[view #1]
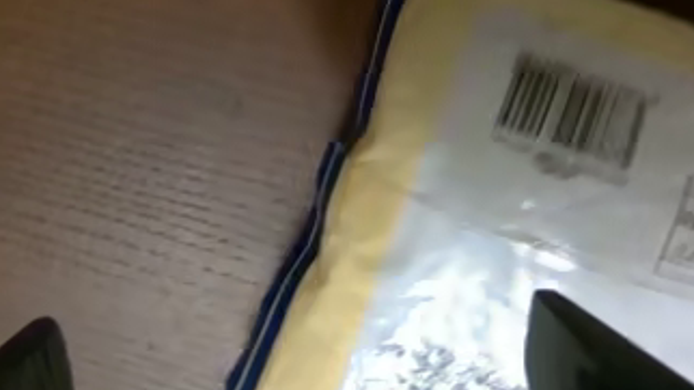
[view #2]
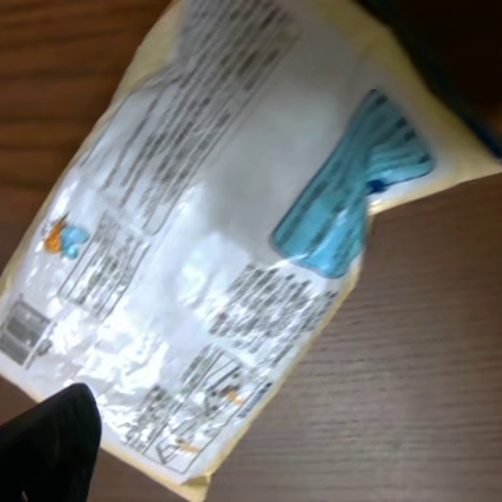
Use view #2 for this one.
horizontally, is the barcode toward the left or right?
left

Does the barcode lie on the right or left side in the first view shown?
right

